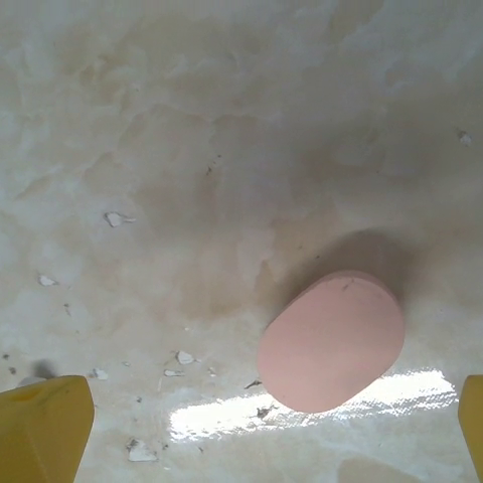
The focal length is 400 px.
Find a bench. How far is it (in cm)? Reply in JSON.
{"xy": [254, 122], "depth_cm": 16.6}
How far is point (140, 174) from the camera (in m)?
0.180
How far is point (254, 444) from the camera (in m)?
0.180
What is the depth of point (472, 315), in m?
0.153
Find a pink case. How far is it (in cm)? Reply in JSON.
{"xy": [333, 340], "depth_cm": 14.1}
